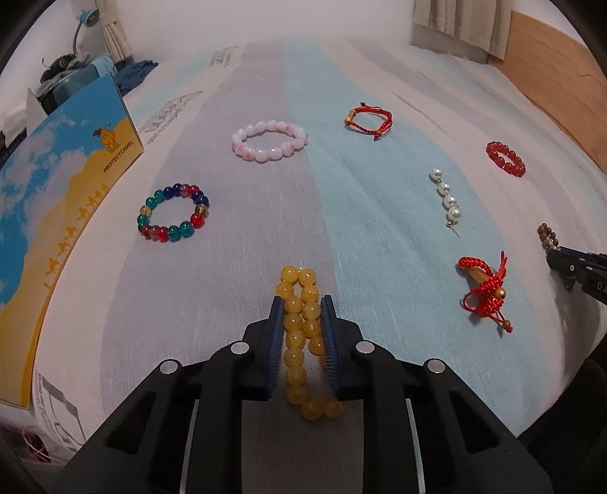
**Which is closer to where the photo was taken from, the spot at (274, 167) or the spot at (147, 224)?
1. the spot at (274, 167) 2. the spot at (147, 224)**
2. the spot at (147, 224)

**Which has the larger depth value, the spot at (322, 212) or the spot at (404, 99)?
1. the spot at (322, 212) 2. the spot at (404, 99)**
2. the spot at (404, 99)

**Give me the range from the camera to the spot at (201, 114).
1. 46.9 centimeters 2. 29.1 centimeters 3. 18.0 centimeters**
2. 29.1 centimeters

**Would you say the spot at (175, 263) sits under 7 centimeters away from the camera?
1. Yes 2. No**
2. No

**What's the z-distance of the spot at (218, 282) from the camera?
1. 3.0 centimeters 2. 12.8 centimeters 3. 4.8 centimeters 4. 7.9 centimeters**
2. 12.8 centimeters

